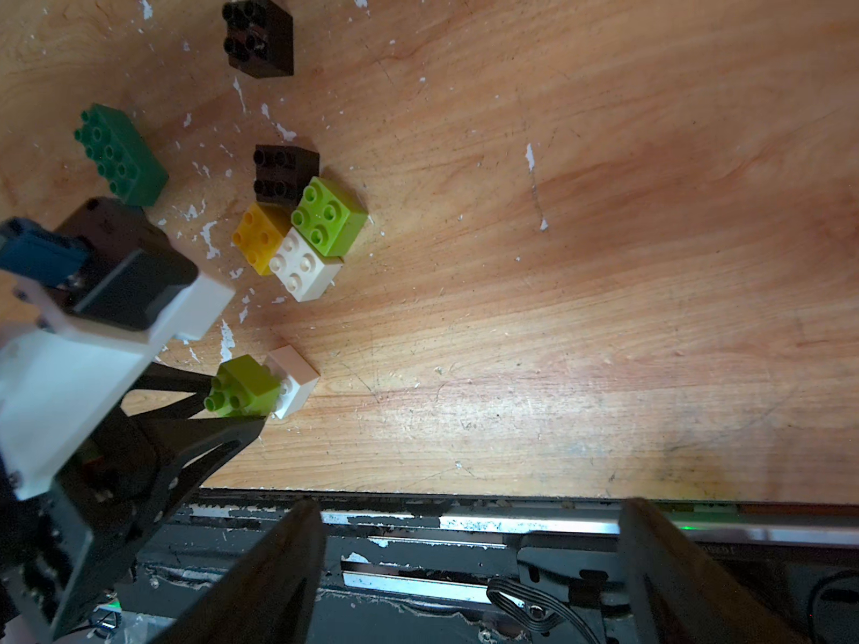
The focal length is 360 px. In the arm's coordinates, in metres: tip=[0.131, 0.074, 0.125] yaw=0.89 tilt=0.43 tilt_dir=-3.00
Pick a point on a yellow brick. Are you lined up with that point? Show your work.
Yellow brick: pixel (264, 224)
Going straight down, the gripper lands at: (539, 374)
Gap right in the picture ≈ -0.172 m
Gap up in the picture ≈ 0.078 m
Picture right, in the arm's axes = (cos(yaw), sin(yaw)) = (cos(0.89), sin(0.89)) = (0.629, 0.777)
Picture up, in the arm's axes = (-sin(yaw), cos(yaw)) = (-0.777, 0.629)
Move = gap right × picture right + gap up × picture up = -0.172 × (0.629, 0.777) + 0.078 × (-0.777, 0.629) = (-0.169, -0.085) m
Goal = tip + move = (0.131, 0.074) + (-0.169, -0.085) = (-0.038, -0.011) m
Length of the move = √((-0.169)² + (-0.085)²) = 0.189 m
Lined up (within 0.02 m)? 0.189 ≥ 0.02, so no
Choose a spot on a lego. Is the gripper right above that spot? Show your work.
Lego: pixel (107, 135)
Going straight down, the gripper lands at: (539, 374)
Gap right in the picture ≈ -0.304 m
Gap up in the picture ≈ 0.137 m
Picture right, in the arm's axes = (cos(yaw), sin(yaw)) = (cos(0.89), sin(0.89)) = (0.629, 0.777)
Picture up, in the arm's axes = (-sin(yaw), cos(yaw)) = (-0.777, 0.629)
Move = gap right × picture right + gap up × picture up = -0.304 × (0.629, 0.777) + 0.137 × (-0.777, 0.629) = (-0.298, -0.150) m
Goal = tip + move = (0.131, 0.074) + (-0.298, -0.150) = (-0.167, -0.076) m
Length of the move = √((-0.298)² + (-0.150)²) = 0.334 m
Lined up (within 0.02 m)? 0.334 ≥ 0.02, so no
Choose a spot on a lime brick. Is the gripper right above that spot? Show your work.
Lime brick: pixel (243, 390)
Going straight down, the gripper lands at: (539, 374)
Gap right in the picture ≈ -0.173 m
Gap up in the picture ≈ -0.015 m
Picture right, in the arm's axes = (cos(yaw), sin(yaw)) = (cos(0.89), sin(0.89)) = (0.629, 0.777)
Picture up, in the arm's axes = (-sin(yaw), cos(yaw)) = (-0.777, 0.629)
Move = gap right × picture right + gap up × picture up = -0.173 × (0.629, 0.777) + (-0.015) × (-0.777, 0.629) = (-0.097, -0.144) m
Goal = tip + move = (0.131, 0.074) + (-0.097, -0.144) = (0.034, -0.070) m
Length of the move = √((-0.097)² + (-0.144)²) = 0.174 m
Lined up (within 0.02 m)? 0.174 ≥ 0.02, so no
